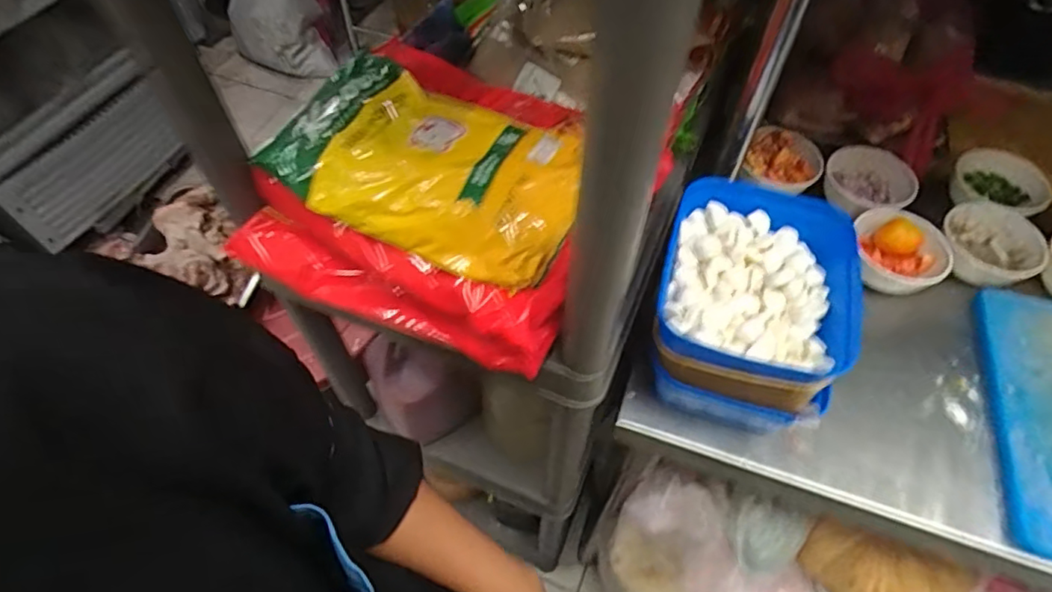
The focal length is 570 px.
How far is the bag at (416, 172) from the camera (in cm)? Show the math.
Opposite edges: (293, 118), (573, 223)
Actual span ≈ 24.8 cm
Span in pixels = √((573 − 293)² + (223 − 118)²) = 299 px
Distance = focal length × actual span / span in pixels = 570 × 24.8 / 299 = 47.3 cm
